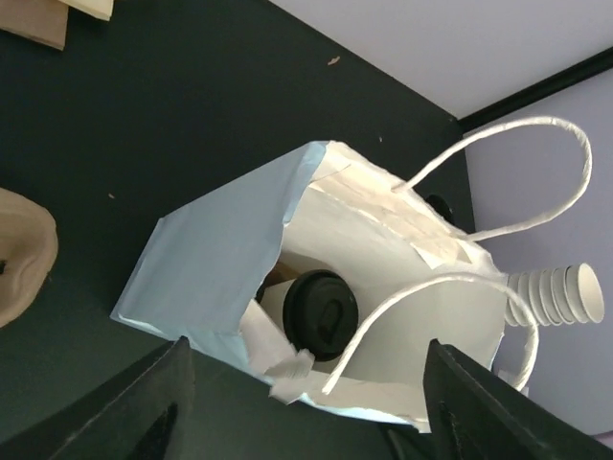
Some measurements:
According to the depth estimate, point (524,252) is 80 cm from the camera.
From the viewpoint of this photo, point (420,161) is 76 cm away.
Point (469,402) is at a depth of 7 cm.
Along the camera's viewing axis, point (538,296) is 57 cm out.
